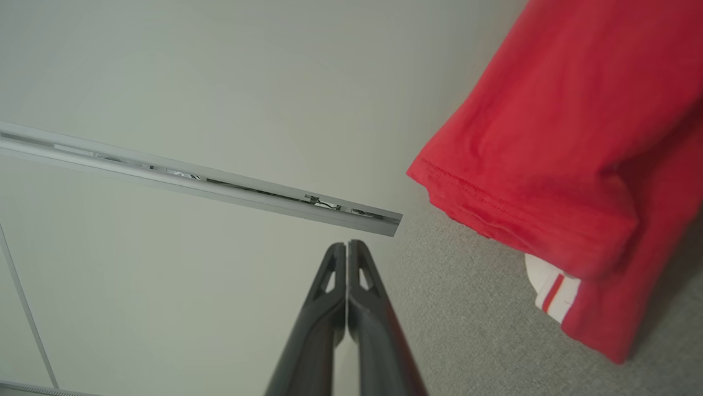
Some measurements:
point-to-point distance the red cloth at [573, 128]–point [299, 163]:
63.4 cm
